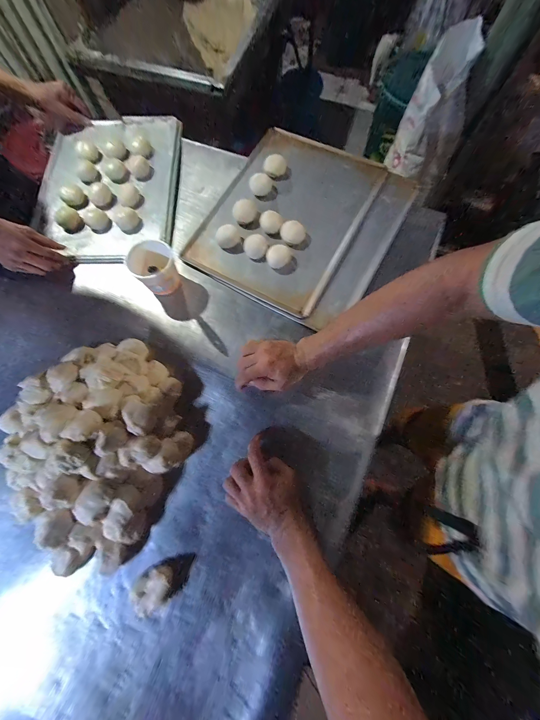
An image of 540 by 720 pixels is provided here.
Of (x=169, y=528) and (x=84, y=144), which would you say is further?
(x=84, y=144)

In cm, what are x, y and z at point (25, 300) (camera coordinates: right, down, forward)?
(-53.1, -13.0, 52.6)

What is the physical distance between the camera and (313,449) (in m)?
0.432

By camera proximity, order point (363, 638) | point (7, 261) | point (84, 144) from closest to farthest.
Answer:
point (363, 638) < point (7, 261) < point (84, 144)

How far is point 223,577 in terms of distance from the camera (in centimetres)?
39.7

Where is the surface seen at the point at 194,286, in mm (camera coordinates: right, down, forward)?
(-168, -164, 541)

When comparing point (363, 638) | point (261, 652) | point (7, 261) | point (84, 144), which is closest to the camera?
point (363, 638)

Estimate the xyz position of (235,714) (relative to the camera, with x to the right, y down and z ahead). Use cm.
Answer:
(-4.9, 49.9, 34.1)

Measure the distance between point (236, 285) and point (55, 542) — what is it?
53.5 cm

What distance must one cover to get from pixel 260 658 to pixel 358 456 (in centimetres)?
32.7

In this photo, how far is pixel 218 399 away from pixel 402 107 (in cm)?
155.2

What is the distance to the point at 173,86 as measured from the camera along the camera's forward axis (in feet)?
2.986

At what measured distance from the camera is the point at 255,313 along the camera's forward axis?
1.711 feet

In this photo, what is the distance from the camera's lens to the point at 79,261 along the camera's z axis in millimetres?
546

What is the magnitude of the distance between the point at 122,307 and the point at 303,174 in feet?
1.746

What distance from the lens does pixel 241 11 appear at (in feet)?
3.770

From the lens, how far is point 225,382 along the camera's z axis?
1.547 feet

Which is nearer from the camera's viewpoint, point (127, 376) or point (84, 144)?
point (127, 376)

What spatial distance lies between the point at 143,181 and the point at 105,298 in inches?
12.76

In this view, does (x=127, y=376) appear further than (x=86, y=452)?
Yes

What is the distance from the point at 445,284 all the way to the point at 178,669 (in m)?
0.653

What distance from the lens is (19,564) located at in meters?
0.403

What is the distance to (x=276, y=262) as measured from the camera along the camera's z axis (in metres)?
0.539
